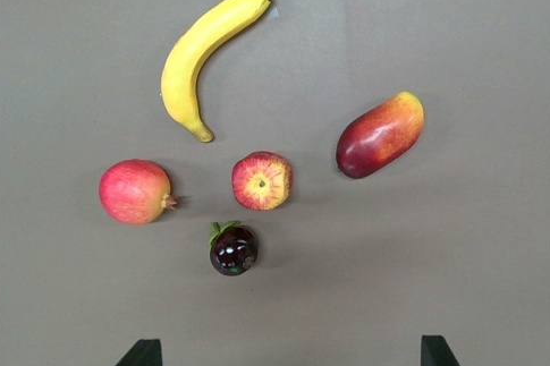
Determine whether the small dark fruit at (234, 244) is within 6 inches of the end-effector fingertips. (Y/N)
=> N
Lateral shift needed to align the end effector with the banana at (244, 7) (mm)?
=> 76 millimetres to the left
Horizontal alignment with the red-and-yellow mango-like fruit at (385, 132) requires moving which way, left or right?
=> right
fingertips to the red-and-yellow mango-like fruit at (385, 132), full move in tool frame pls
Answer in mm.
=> 80 millimetres to the right / 89 millimetres up / 339 millimetres forward
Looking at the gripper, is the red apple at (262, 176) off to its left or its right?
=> left
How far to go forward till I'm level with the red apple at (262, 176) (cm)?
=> roughly 33.4 centimetres
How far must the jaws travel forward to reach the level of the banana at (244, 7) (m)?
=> roughly 0.339 metres
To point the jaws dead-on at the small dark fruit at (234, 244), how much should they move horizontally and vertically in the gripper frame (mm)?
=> 95 millimetres to the left / 44 millimetres down
